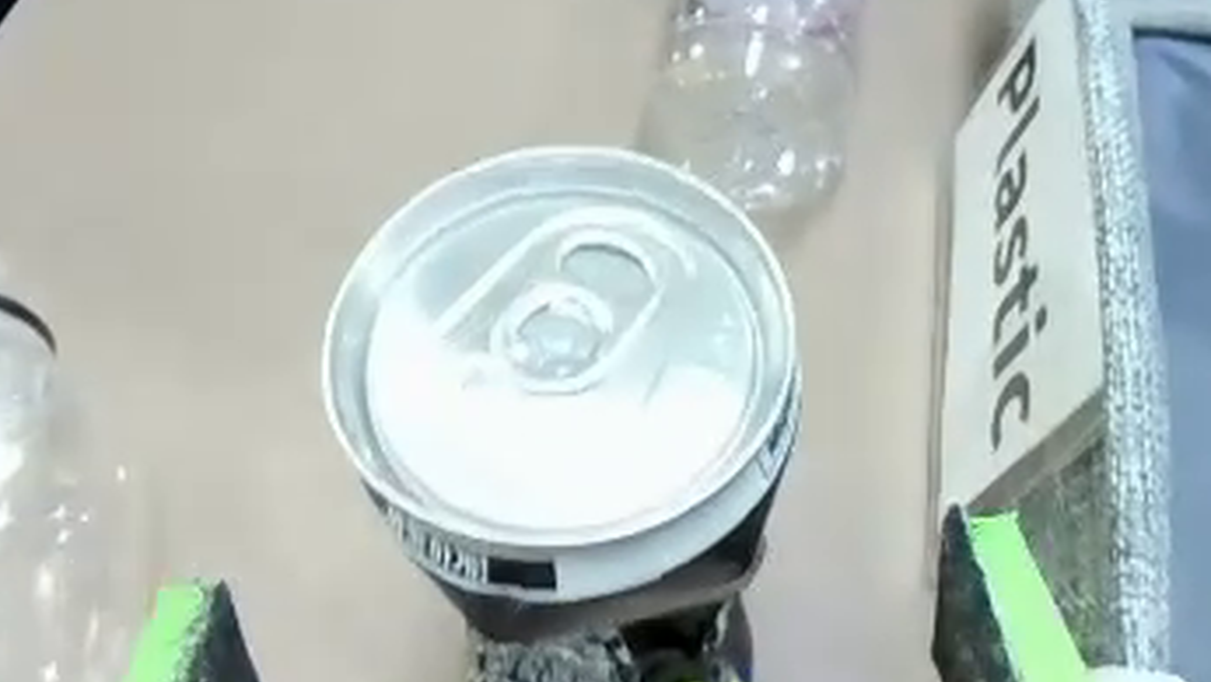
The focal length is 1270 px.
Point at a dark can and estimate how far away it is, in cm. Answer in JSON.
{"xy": [565, 368], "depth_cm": 14.1}
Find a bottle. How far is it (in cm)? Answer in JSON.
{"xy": [750, 103], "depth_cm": 30.0}
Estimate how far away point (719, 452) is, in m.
0.134
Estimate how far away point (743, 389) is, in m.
0.139
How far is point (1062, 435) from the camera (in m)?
0.199
